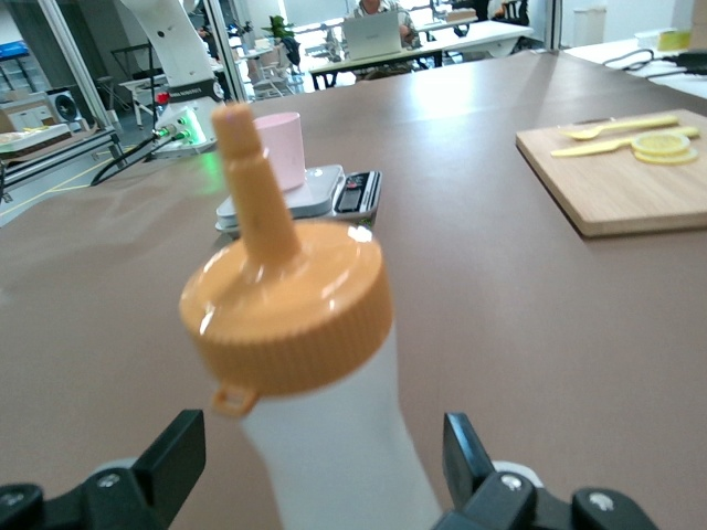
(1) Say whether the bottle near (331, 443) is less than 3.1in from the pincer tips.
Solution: Yep.
